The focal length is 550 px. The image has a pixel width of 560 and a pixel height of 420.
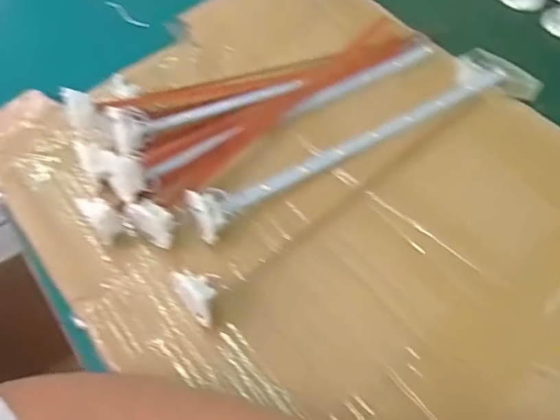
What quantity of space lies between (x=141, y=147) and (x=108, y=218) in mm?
60

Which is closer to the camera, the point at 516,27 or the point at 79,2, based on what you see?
the point at 516,27

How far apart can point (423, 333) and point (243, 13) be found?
33.3cm

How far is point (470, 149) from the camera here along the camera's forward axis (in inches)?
16.55

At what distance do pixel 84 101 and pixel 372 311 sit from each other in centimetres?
25.0

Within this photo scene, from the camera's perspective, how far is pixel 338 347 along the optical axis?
350 mm

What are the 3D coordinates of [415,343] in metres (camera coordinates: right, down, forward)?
(0.085, 0.083, 0.344)

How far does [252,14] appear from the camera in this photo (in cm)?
51.1

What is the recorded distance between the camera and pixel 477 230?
379 millimetres

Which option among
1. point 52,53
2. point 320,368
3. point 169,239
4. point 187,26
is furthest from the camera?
point 52,53

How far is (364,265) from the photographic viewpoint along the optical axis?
37.6cm

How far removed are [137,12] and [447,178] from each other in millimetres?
732

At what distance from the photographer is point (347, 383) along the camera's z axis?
0.34m

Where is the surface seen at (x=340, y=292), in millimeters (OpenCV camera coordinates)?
(40, 55, 369)

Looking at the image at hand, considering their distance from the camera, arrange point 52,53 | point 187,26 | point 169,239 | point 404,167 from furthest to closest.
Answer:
point 52,53 > point 187,26 > point 404,167 > point 169,239

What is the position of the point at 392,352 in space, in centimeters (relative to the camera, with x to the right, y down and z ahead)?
(7.0, 8.9, 34.3)

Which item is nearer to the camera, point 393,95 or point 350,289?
point 350,289

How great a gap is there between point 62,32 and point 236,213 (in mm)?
807

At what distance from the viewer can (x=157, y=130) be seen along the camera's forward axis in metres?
0.41

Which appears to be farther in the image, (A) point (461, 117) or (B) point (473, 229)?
(A) point (461, 117)

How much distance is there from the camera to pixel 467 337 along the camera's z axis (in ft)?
1.12

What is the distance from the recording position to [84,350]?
14.00 inches
